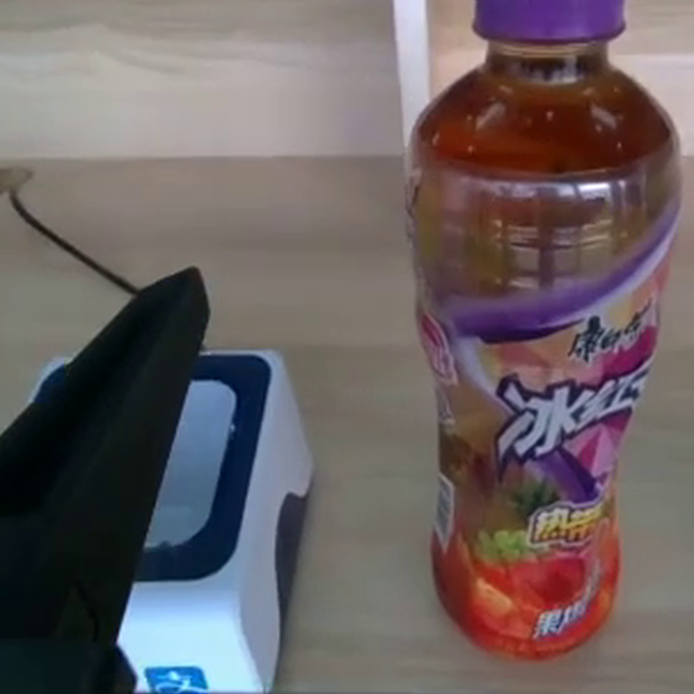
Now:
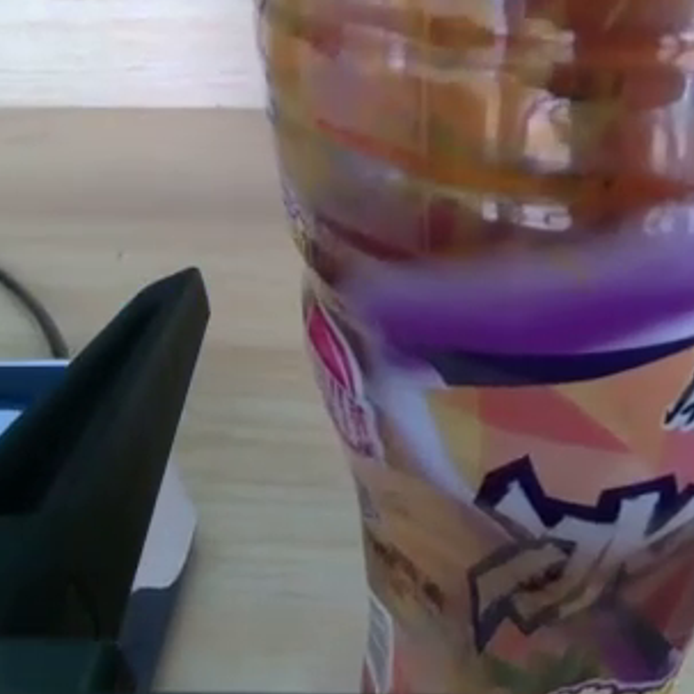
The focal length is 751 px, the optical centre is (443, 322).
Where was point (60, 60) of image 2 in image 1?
[163, 121]
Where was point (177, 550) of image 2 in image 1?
[302, 477]
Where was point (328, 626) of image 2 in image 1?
[413, 525]
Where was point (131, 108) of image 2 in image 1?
[219, 158]
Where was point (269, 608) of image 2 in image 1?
[372, 514]
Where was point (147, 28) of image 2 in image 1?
[235, 95]
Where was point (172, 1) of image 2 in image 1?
[256, 74]
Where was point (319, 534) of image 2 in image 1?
[401, 470]
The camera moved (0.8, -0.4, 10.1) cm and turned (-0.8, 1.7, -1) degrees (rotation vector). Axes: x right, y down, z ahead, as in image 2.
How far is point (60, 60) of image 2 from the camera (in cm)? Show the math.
Same point in image 1: (163, 121)
Lens distortion: small
With the camera's turn undone = (163, 121) rotated by (0.8, -1.7, 1) degrees = (140, 102)
Parallax in x = 140 - 60 = 80 px
Pixels from centre = 140 - 443 = -303 px
Depth = (focal length · move right - pixels from centre · move ahead) / parallax = (751 · 0.8 - (-303) · 10.1) / 80 = (600.8 - (-3060.3)) / 80 = 3661.1 / 80 = 45.8 cm
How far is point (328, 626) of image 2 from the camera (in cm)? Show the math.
Same point in image 1: (413, 525)
Lens distortion: small
With the camera's turn undone = (413, 525) rotated by (0.8, -1.7, 1) degrees = (387, 513)
Parallax in y = 513 - 626 = -113 px
Pixels from centre = 513 - 322 = 191 px
Depth = (focal length · move down - pixels from centre · move ahead) / parallax = (751 · (-0.4) - 191 · 10.1) / (-113) = (-300.4 - 1929.1) / (-113) = -2229.5 / (-113) = 19.7 cm
